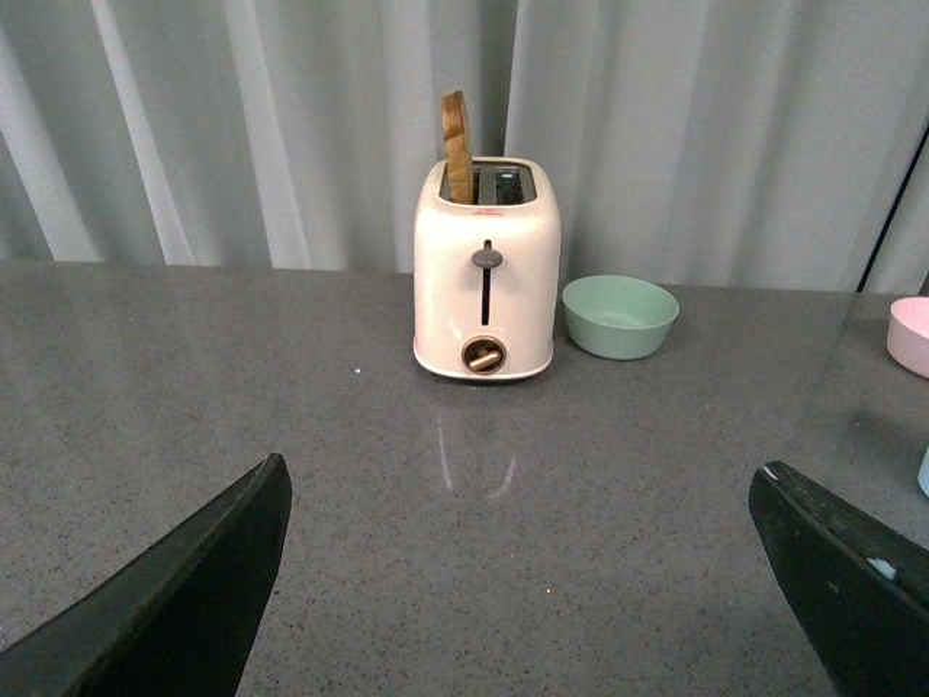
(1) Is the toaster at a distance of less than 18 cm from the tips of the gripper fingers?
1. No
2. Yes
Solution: 1.
